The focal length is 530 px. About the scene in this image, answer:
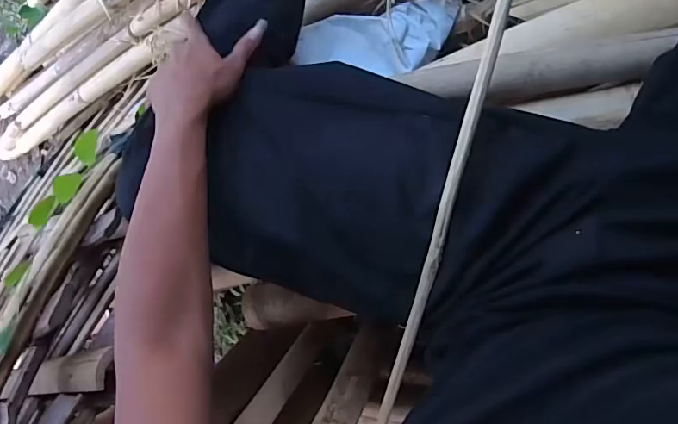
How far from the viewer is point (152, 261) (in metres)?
0.359

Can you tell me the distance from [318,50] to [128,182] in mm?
342

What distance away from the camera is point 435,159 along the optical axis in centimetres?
42.1

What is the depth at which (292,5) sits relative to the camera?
589 mm

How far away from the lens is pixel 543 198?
36.3 cm

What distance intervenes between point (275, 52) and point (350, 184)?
0.683 feet

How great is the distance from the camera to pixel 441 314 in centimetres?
42.6

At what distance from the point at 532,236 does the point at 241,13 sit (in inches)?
15.33

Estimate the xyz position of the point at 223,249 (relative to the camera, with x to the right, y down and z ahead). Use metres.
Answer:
(-0.105, 0.033, 0.471)

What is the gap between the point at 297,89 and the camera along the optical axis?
0.471 metres

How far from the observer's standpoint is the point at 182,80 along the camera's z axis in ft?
1.514

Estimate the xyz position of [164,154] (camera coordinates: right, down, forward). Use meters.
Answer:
(-0.144, -0.048, 0.420)

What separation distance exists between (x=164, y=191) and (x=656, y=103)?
376 mm

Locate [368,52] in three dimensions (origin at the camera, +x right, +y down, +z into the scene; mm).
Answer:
(37, -208, 670)

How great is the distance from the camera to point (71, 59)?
3.459ft

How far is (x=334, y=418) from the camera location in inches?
22.30

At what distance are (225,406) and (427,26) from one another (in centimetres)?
57.3
